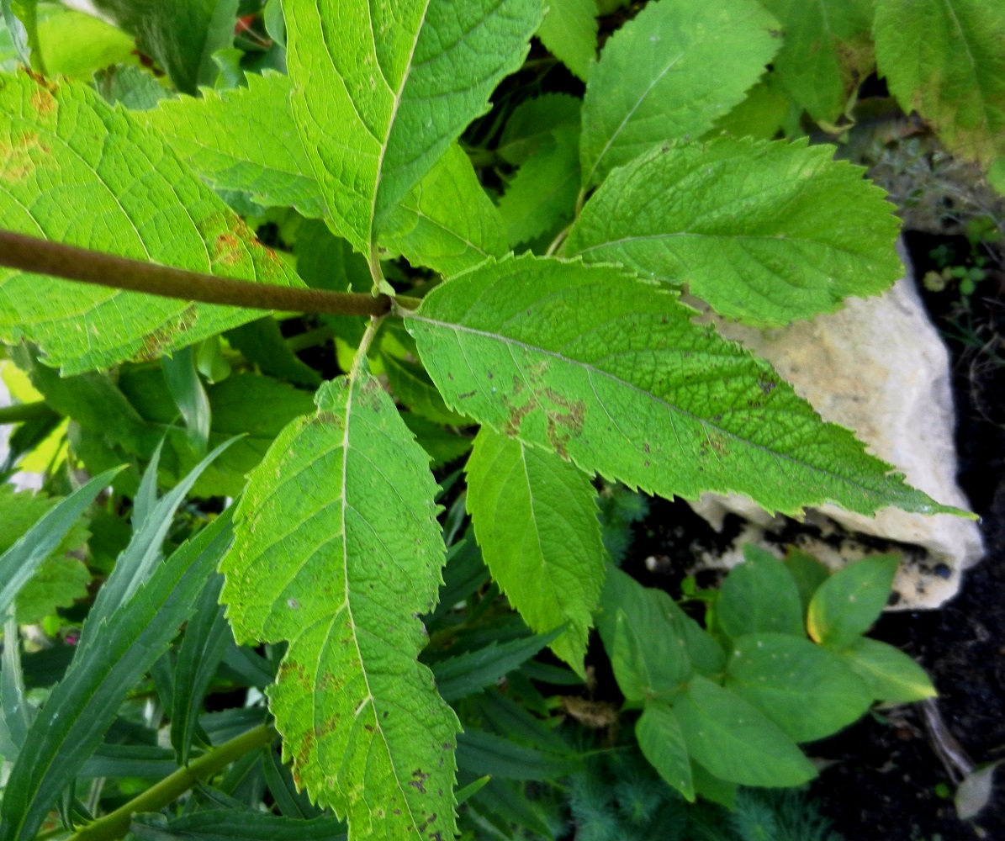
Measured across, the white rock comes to 7.0 in.
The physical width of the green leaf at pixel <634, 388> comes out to 2.1 in.
